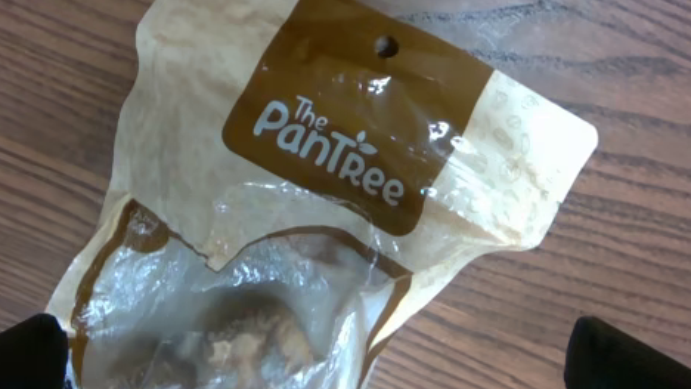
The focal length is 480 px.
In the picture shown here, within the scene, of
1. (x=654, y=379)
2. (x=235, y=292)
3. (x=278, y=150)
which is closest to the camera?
(x=654, y=379)

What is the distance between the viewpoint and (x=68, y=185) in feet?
0.598

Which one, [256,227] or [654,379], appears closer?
[654,379]

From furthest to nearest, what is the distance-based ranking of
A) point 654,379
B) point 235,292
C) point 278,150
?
1. point 235,292
2. point 278,150
3. point 654,379

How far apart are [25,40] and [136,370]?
0.130 m

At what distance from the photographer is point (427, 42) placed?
159mm

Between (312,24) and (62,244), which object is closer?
(312,24)

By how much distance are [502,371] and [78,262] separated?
181mm

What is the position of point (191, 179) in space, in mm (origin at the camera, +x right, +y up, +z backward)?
(-52, 5, -158)

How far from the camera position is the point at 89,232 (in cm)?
18.9

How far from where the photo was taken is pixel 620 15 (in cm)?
16.7

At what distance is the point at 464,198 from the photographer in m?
0.161

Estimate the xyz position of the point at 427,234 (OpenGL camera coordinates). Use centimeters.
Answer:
(2.6, -1.3, -15.9)

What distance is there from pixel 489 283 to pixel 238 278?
0.329 ft

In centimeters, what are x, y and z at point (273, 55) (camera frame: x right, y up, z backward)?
(-2.3, 4.5, -15.3)

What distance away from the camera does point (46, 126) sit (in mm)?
174

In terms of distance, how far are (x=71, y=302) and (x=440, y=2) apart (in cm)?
17.9

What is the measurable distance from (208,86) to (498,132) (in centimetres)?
9.6

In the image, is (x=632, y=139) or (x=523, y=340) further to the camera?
(x=523, y=340)

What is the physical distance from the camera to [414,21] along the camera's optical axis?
16.5 centimetres

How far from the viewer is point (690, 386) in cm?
7.1

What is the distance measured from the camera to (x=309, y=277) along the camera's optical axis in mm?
178

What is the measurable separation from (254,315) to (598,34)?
0.159 m
